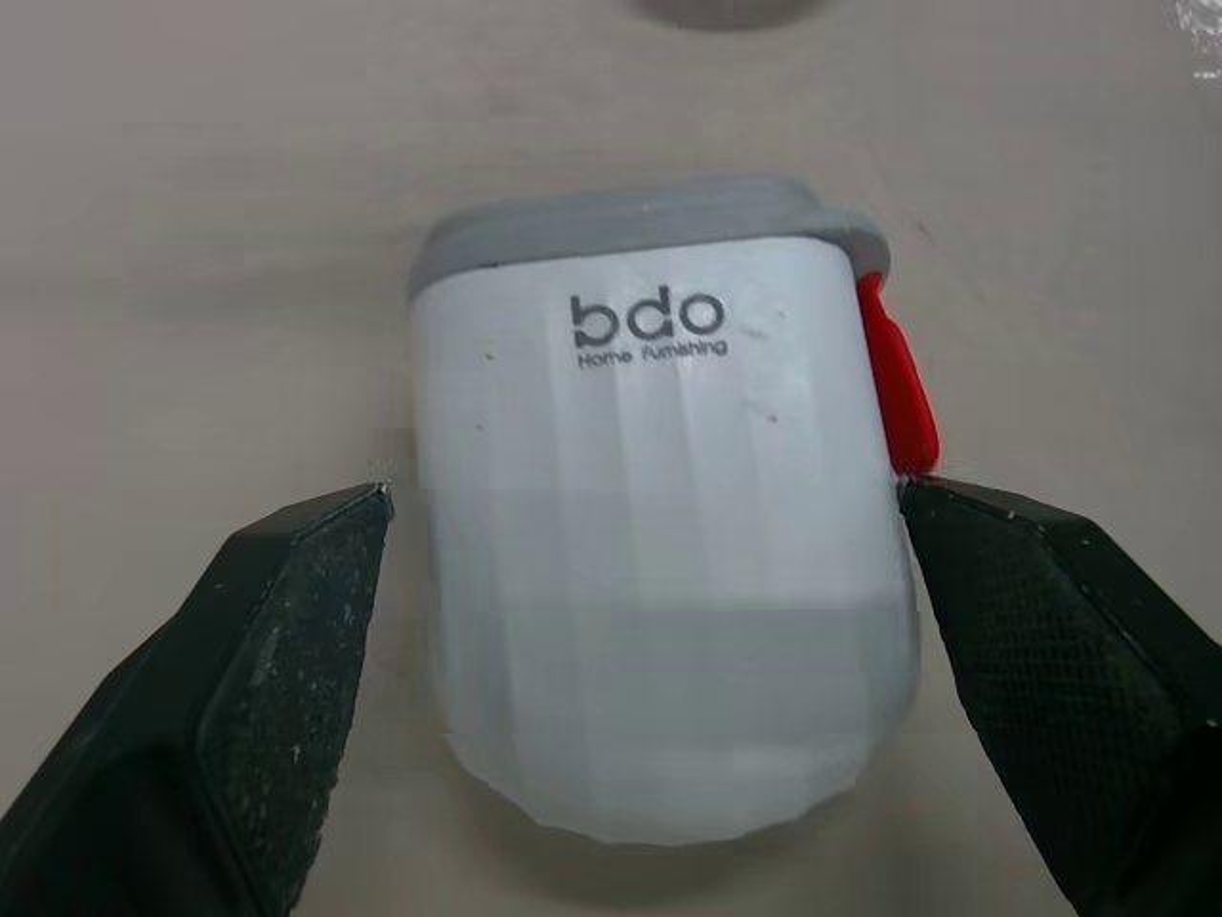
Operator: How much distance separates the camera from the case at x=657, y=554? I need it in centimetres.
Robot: 8.5 centimetres
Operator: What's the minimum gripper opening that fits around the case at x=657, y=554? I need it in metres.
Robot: 0.058 metres
